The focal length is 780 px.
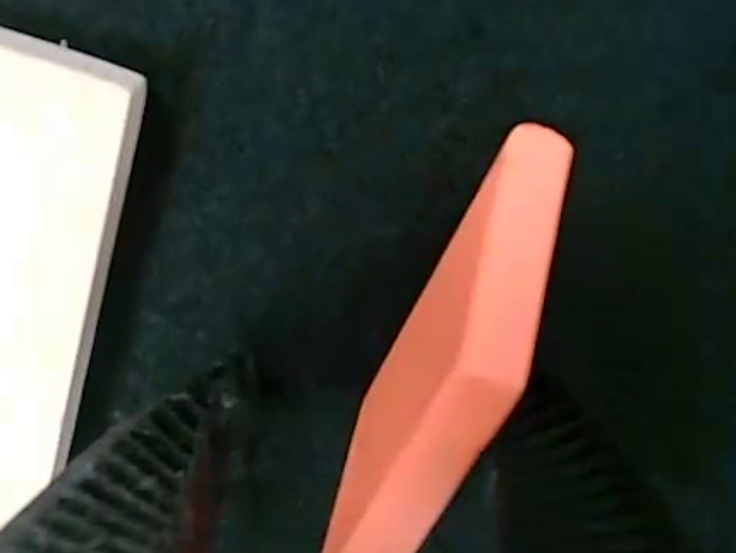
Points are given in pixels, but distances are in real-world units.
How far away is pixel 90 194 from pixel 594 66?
69mm

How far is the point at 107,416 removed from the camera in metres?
0.121

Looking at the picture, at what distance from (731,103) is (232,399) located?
7.9 cm

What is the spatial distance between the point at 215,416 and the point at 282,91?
0.046 metres

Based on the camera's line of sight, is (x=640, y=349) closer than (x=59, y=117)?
No

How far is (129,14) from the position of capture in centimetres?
9.7

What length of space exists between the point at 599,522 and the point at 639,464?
41 millimetres

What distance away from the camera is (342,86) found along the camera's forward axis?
0.102 m

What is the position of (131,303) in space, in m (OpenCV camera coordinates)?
(-0.035, 0.004, 0.113)

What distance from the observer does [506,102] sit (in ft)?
0.343

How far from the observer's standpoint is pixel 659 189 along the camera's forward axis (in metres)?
0.111

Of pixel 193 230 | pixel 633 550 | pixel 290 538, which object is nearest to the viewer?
pixel 633 550

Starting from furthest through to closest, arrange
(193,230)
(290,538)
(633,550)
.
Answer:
(290,538) > (193,230) > (633,550)

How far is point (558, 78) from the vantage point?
104 mm

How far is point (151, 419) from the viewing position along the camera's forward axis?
106 millimetres

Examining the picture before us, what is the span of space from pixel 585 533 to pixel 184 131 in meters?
0.070

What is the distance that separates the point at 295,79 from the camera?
0.101 meters

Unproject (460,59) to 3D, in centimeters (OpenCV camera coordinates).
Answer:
(1.2, -2.8, 10.2)

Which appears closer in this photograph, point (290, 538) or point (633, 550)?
point (633, 550)

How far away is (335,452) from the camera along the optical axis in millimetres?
126

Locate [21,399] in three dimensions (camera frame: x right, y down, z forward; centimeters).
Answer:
(-5.3, 1.9, 11.7)

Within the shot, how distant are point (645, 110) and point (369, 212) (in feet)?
0.126
